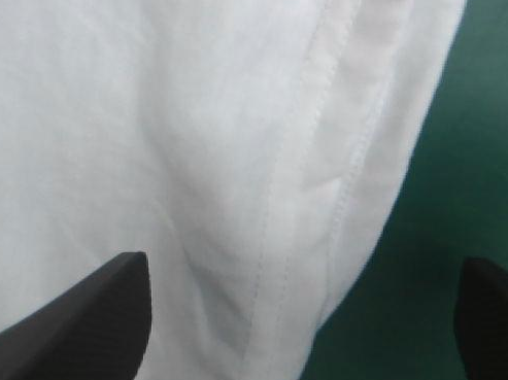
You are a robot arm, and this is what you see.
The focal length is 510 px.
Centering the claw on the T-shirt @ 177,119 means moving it 3.2 centimetres to the left and 3.7 centimetres up.
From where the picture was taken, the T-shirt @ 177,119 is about 12.9 centimetres away.
